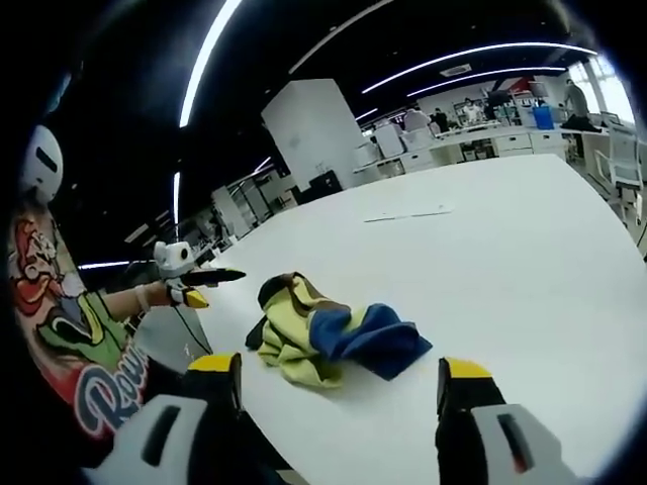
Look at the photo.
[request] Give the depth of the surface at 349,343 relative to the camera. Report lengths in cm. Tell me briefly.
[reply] 21 centimeters from the camera.
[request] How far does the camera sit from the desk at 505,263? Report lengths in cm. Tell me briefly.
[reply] Maybe 24 centimeters.
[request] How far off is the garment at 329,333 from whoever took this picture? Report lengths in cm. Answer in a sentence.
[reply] It's roughly 21 centimeters from the lens.
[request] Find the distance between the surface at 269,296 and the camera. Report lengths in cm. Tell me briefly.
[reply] Estimated at 35 centimeters.
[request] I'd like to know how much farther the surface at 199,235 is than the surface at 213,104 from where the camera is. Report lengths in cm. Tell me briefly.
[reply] by 279 centimeters
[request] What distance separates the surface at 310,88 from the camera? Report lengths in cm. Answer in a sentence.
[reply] The surface at 310,88 sits about 247 centimeters away.
